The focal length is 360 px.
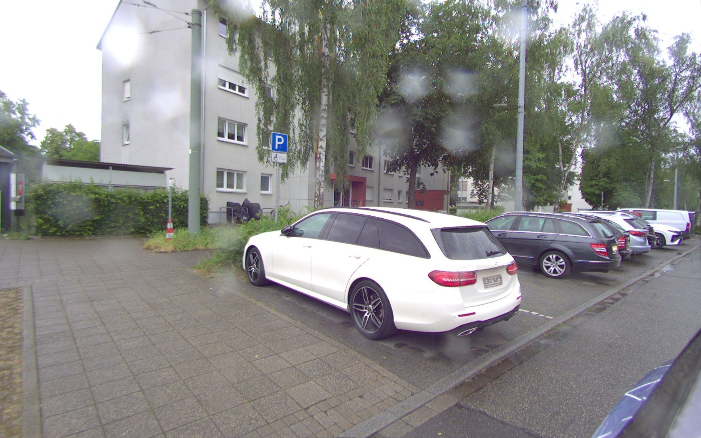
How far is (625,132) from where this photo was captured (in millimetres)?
27365

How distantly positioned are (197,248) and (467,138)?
748 inches

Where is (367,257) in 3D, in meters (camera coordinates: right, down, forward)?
(0.25, 0.50, 4.33)

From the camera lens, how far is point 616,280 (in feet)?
27.0

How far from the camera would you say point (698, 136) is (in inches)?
1117

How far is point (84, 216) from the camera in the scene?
445 inches

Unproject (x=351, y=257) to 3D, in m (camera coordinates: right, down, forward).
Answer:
(0.07, 0.51, 4.54)

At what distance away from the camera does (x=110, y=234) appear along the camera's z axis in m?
11.8

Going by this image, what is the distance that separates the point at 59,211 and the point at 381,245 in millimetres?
11150

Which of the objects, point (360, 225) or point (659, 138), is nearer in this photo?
point (360, 225)

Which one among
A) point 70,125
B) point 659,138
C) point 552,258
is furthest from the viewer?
point 70,125

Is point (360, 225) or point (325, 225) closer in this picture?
point (360, 225)

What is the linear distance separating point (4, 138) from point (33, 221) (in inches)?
997

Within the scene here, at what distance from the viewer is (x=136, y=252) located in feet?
29.2

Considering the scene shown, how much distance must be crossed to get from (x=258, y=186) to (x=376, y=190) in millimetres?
14240

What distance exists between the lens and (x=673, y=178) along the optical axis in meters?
53.2

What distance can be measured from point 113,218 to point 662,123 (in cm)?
3741

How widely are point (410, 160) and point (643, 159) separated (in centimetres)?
2097

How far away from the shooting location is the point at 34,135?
56.8m

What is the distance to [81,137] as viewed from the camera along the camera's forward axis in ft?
223

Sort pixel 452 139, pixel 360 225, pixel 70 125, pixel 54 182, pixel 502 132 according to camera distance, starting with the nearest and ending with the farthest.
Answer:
pixel 360 225
pixel 54 182
pixel 502 132
pixel 452 139
pixel 70 125

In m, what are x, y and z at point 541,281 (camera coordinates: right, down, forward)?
(4.16, 1.37, 7.69)
